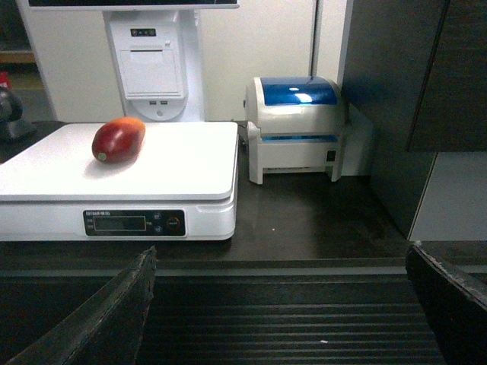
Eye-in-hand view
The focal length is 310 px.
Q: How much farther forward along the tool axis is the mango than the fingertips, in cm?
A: 31.7 centimeters.
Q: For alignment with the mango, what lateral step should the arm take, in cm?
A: 19.2 centimeters left.
